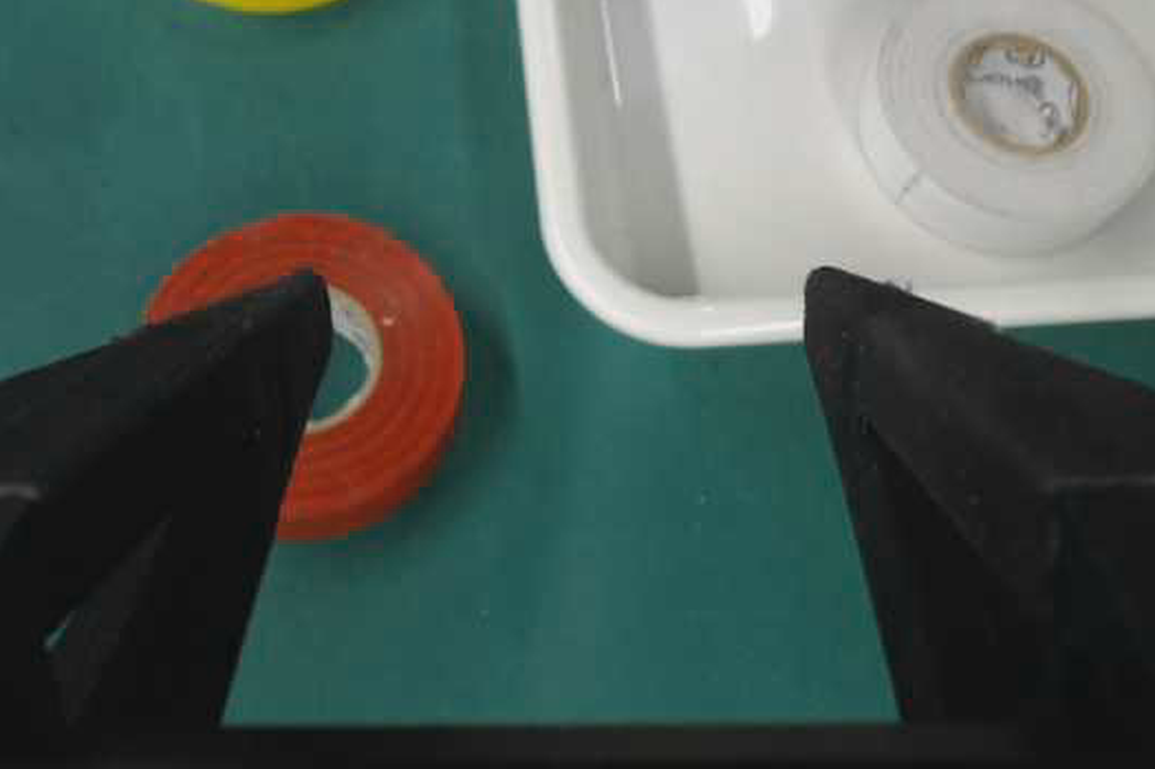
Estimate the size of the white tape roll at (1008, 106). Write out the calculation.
Physical size: about 7.3 cm
Opposite edges: (908, 18), (1108, 217)
Size in the image = sqrt((1108 - 908)^2 + (217 - 18)^2) = 282 px
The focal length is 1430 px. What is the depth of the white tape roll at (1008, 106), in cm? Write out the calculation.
Depth = focal length * physical size / size in the image = 1430 * 7.3 / 282 = 37.0 cm
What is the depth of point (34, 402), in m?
0.108
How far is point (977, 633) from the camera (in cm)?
12.0
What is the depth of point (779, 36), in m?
0.398
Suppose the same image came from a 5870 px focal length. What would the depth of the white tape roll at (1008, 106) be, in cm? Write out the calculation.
Depth = focal length * physical size / size in the image = 5870 * 7.3 / 282 = 152.0 cm
